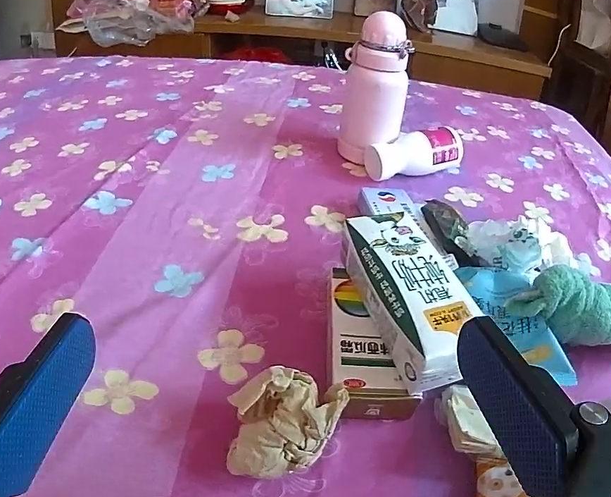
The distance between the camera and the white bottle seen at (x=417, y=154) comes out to 43.9 cm.
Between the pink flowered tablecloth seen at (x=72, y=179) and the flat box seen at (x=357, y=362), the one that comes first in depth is the flat box.
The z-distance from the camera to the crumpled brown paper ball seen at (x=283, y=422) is 19.5 cm.
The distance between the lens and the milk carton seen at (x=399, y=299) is 23.0 cm.
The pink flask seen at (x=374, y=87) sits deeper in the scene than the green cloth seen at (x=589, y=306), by 17.4 cm.
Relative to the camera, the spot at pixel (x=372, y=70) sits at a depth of 41.3 cm.
